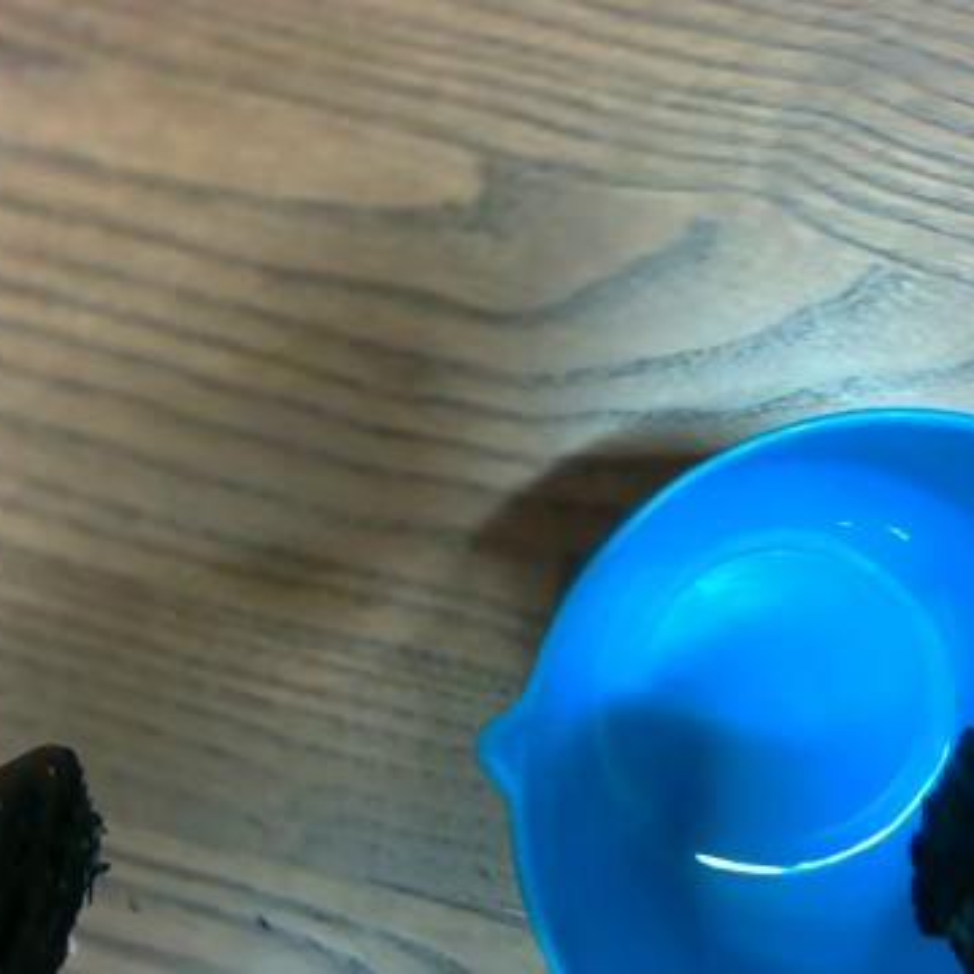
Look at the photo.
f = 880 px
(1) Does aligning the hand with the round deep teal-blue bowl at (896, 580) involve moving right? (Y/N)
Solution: Y.
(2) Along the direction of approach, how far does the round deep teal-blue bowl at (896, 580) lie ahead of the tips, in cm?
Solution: 4.8 cm.
